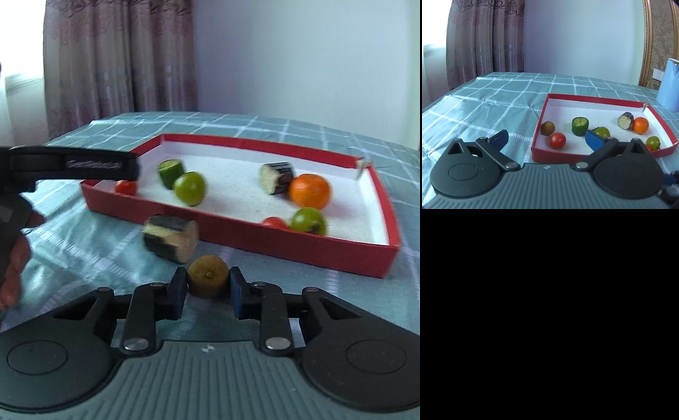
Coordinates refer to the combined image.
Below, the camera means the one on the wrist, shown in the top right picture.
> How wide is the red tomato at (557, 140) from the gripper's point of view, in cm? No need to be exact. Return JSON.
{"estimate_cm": 3}
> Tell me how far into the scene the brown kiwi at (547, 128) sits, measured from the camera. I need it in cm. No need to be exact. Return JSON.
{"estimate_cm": 21}
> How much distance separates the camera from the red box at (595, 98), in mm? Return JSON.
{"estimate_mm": 306}
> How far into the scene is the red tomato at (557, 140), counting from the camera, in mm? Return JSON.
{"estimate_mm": 184}
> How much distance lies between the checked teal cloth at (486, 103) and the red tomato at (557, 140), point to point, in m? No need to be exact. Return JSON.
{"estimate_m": 0.25}
